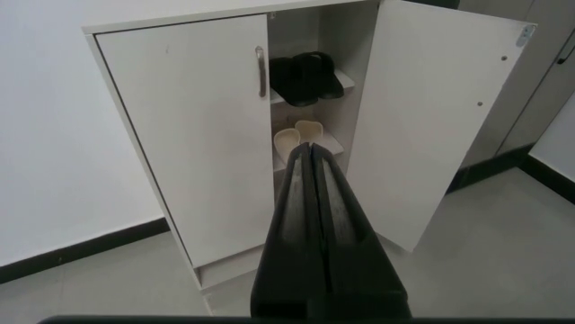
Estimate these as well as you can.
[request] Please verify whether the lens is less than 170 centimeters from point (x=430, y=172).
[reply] Yes.
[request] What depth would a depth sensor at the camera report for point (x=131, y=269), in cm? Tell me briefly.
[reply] Looks like 105.5 centimeters.
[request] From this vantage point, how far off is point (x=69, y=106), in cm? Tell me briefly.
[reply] 75.9 centimeters or so.
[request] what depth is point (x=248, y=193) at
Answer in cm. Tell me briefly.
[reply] It's roughly 77.4 centimeters from the lens.
